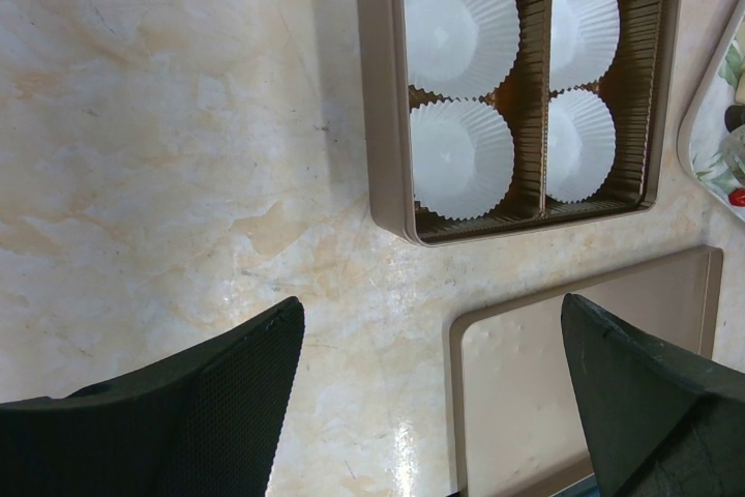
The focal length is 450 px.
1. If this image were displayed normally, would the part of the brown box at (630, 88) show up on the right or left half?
right
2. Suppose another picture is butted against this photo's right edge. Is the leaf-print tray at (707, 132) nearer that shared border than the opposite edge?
yes
